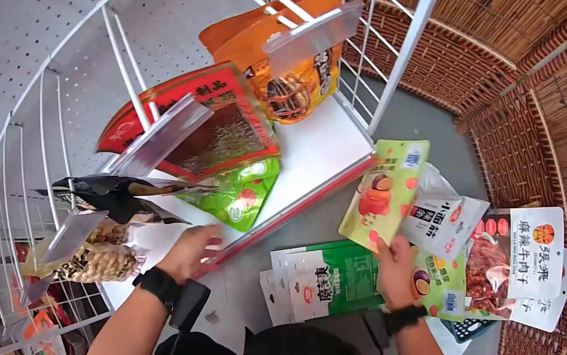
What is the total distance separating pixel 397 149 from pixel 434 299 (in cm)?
31.6

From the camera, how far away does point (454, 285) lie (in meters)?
0.403

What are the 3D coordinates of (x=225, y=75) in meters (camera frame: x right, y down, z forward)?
(-0.050, -0.089, 0.218)

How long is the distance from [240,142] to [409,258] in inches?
12.91

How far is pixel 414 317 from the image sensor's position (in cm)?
34.0

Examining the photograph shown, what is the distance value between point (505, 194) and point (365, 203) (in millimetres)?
353

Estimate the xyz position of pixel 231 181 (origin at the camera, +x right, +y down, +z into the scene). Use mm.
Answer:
(-94, 6, 482)

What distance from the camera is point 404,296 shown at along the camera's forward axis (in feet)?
1.184

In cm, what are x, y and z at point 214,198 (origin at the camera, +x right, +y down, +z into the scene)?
(-12.8, 3.7, 48.8)

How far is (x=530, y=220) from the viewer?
0.343 meters

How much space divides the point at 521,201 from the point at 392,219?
12.61 inches

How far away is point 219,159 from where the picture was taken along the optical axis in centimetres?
40.6

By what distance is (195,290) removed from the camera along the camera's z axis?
311mm

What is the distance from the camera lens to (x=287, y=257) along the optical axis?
1.904 feet

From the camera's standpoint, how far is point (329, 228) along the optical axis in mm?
649

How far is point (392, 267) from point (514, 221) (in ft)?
0.887

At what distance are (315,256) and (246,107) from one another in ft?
1.310

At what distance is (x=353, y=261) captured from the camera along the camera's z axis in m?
0.576
